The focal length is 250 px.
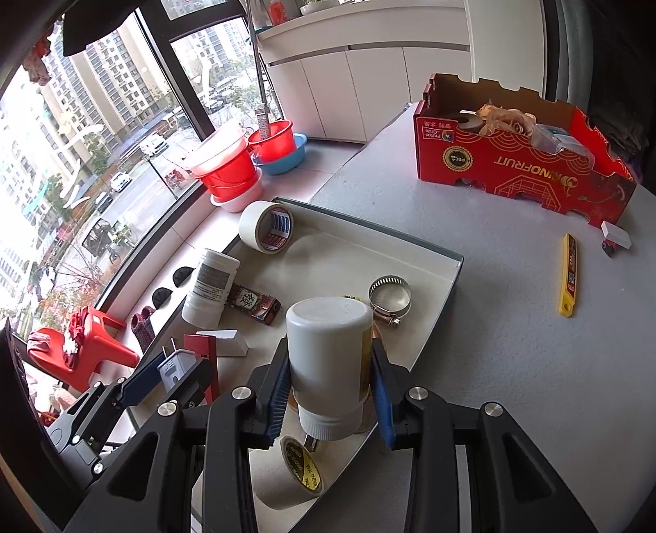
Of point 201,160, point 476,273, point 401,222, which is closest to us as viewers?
point 476,273

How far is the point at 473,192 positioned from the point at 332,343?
26.7cm

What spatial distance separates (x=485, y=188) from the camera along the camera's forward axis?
0.792ft

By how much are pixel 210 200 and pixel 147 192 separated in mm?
401

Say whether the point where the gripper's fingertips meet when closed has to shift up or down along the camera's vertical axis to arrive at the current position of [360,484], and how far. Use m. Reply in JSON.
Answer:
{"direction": "down", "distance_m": 0.107}

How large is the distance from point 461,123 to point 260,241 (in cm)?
34.9

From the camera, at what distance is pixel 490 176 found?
225 mm

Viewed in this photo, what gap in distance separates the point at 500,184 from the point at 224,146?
3.758 ft

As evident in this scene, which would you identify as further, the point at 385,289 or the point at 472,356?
the point at 385,289

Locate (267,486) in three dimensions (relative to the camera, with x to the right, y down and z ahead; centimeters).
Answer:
(-3.6, 11.8, 10.6)

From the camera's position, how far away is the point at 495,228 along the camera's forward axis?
8.59 inches

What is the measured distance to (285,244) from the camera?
26.2cm

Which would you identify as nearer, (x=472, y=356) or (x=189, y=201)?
(x=472, y=356)

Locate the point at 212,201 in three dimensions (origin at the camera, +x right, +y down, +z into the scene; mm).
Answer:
(-662, -441, 1251)

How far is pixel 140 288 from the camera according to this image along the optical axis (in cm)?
114.4

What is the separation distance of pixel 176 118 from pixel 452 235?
1529 mm

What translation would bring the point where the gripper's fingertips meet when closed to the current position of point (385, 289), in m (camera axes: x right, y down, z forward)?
(0.043, -0.029, 0.073)

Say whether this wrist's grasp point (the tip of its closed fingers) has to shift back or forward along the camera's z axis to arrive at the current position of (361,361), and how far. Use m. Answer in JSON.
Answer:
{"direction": "back", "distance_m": 0.036}

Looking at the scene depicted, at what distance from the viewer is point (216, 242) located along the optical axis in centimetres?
119.6

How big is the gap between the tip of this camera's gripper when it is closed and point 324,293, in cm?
9.5

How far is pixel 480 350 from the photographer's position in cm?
16.4

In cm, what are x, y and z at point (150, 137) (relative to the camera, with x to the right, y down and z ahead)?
(-99.2, -78.3, 96.1)

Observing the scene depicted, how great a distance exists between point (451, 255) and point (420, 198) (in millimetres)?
115

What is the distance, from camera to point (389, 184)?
28.8cm

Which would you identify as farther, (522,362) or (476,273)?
(476,273)

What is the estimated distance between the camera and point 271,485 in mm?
106

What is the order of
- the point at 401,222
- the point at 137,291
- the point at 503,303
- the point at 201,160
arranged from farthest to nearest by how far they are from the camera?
the point at 137,291 → the point at 201,160 → the point at 401,222 → the point at 503,303
